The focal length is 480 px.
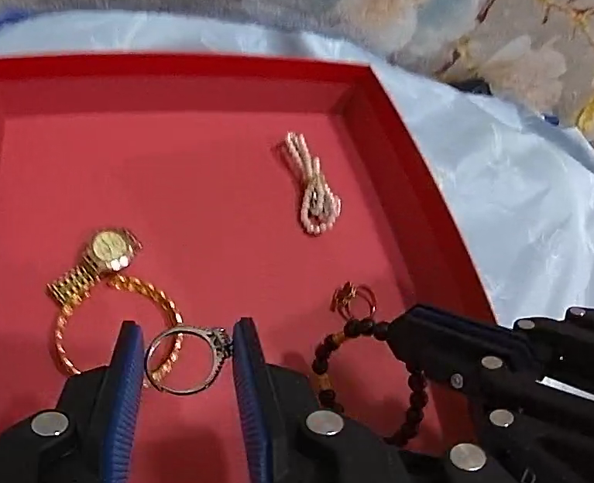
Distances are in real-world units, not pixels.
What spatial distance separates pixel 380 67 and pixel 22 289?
29.7 centimetres

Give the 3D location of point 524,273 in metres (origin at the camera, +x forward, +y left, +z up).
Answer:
(0.324, -0.170, -0.025)

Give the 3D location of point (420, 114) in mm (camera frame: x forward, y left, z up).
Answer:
(359, -100, 96)

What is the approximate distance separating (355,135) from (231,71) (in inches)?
3.91

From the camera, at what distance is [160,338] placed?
0.680ft

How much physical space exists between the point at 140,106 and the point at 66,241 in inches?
4.11

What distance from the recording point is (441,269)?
256mm

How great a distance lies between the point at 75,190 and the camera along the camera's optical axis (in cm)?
23.6

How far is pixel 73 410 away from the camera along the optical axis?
3.02 inches

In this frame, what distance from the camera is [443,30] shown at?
0.379 metres

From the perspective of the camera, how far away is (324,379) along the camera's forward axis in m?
0.227

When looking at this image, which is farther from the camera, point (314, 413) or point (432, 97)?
point (432, 97)

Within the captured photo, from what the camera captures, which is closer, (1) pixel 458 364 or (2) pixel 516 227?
(1) pixel 458 364

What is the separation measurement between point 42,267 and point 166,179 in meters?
0.087

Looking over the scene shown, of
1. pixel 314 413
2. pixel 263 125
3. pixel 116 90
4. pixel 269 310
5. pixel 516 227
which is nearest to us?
pixel 314 413

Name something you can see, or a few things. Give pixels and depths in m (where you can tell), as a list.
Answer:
- silver ring [187,361]
- gold chain bracelet [108,319]
- dark beaded bracelet [348,365]
- gold watch [112,249]: 0.213 m

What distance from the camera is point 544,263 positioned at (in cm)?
33.5

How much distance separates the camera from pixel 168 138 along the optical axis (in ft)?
0.906
